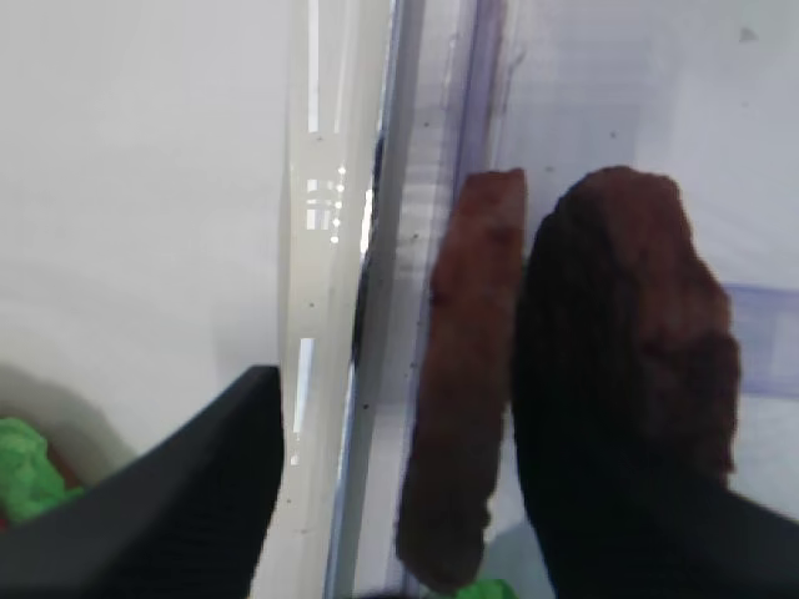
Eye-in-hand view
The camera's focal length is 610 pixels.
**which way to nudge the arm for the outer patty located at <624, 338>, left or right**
right

